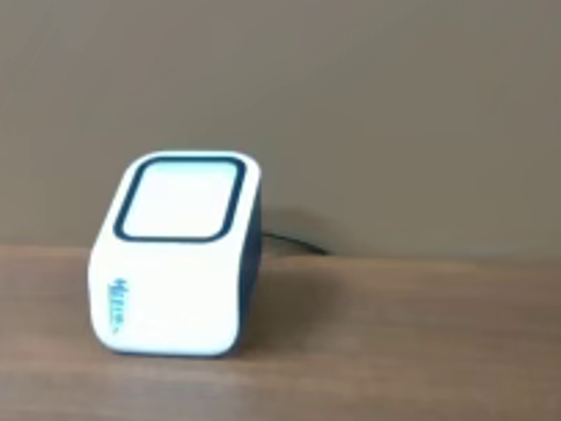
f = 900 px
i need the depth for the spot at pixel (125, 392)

48.8 cm

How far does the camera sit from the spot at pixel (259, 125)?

62.6 cm

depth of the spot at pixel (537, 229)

61.2 cm

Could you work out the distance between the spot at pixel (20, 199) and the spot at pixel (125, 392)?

25.3 cm

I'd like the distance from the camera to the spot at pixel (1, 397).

48.9 cm

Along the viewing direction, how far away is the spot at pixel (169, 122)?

64.0 cm

